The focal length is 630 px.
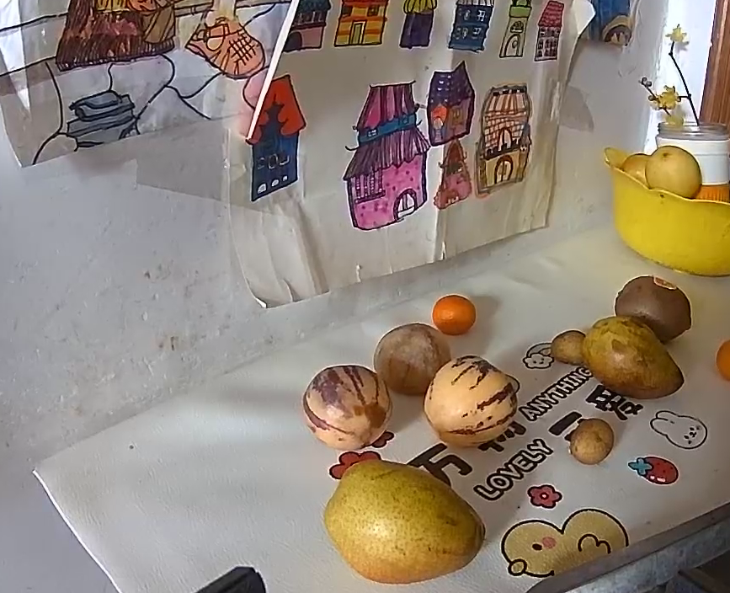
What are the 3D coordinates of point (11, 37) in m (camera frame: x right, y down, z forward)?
(-0.185, -0.141, 0.266)

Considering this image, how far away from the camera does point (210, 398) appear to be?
0.402m

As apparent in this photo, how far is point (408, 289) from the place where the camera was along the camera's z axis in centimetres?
53.2

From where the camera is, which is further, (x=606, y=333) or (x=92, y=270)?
(x=606, y=333)

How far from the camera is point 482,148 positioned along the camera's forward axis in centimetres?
53.6

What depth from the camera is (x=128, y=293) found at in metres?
0.372

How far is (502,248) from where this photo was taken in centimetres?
60.3

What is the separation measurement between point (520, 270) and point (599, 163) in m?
0.196

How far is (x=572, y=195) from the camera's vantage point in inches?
26.46

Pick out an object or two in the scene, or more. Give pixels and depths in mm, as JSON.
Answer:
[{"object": "white printed cloth", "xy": [190, 512], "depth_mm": 313}, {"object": "brown round fruit", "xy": [412, 359], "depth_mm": 399}, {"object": "yellow-green mango", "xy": [402, 523], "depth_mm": 247}]

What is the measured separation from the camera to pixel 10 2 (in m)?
0.258

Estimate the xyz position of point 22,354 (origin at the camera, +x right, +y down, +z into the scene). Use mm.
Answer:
(-205, 24, 332)

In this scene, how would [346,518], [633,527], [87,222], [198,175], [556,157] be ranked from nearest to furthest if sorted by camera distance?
[346,518]
[633,527]
[87,222]
[198,175]
[556,157]

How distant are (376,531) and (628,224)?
0.504 metres

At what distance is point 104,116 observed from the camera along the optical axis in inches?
12.76

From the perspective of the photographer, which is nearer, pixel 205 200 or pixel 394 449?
pixel 394 449

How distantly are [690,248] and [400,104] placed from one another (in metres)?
0.339

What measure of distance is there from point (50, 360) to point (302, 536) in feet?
0.618
